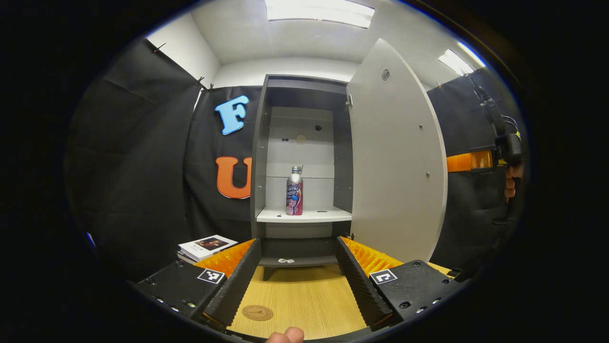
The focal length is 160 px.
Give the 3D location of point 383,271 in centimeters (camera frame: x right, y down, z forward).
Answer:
(5.2, 7.2, 6.8)

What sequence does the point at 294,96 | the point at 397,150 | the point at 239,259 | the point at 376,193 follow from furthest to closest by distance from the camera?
the point at 294,96, the point at 376,193, the point at 397,150, the point at 239,259

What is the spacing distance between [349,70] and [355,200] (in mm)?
1671

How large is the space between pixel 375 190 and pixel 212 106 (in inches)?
47.44

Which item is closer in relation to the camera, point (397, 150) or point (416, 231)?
point (416, 231)

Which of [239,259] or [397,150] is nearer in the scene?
[239,259]

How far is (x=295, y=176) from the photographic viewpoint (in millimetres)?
538

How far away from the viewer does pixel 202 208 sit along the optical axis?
77.8 cm

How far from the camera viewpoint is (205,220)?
0.788 metres

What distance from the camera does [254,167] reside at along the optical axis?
444 mm

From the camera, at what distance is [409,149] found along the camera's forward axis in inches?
10.04

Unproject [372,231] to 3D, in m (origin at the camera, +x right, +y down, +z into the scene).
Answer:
(0.192, 0.185, 0.361)

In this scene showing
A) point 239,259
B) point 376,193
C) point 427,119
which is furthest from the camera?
point 376,193

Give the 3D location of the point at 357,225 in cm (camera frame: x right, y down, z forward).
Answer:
(17.7, 19.6, 44.9)

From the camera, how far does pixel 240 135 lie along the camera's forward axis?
91.4 centimetres

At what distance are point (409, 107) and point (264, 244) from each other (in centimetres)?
73.8

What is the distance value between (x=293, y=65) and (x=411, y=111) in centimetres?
164.5

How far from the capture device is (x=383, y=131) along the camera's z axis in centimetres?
34.2

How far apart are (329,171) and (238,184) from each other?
1.717 feet

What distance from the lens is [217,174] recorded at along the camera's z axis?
0.826 metres

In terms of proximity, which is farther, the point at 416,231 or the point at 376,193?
the point at 376,193

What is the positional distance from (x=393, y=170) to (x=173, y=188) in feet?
3.480

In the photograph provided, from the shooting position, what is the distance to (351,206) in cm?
51.9
